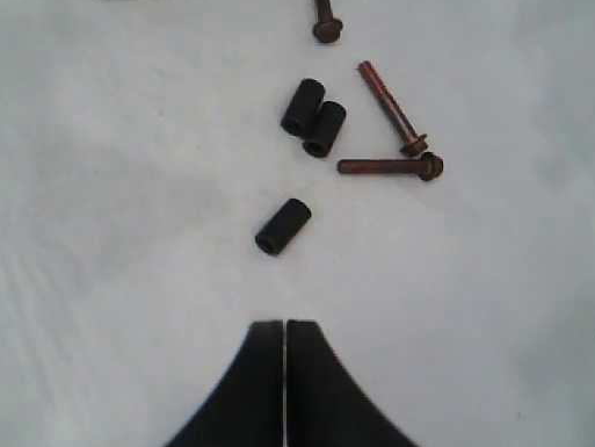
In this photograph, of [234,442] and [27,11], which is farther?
[27,11]

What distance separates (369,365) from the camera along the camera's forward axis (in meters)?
0.350

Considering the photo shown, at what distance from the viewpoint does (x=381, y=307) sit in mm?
363

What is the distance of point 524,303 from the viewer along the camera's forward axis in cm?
41.3

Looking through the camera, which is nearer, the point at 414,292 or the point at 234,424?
the point at 234,424

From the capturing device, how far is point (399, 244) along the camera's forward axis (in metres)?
0.381

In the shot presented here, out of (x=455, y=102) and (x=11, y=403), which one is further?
(x=455, y=102)

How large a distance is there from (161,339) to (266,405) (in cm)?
23.2

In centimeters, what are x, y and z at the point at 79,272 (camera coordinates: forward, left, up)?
(29.4, 11.3, -2.5)

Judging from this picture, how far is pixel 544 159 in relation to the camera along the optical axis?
456 mm

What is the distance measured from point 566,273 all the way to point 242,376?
0.402 meters

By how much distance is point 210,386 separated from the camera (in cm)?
30.8

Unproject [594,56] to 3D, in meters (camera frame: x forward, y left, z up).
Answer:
(0.512, -0.259, 0.146)

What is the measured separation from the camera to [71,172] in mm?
304

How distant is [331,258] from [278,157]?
0.071 metres

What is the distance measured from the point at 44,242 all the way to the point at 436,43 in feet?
1.030

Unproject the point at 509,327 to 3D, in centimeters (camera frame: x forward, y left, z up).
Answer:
(40.2, -14.5, -7.1)

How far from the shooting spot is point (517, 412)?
15.25 inches

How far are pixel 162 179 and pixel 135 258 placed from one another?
0.048 meters

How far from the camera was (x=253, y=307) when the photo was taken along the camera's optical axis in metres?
0.329

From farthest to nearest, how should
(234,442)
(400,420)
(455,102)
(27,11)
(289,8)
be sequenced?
(455,102) > (289,8) > (400,420) > (27,11) > (234,442)

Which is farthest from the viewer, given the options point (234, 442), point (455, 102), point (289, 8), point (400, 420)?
point (455, 102)

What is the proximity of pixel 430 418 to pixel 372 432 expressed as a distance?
0.305 m
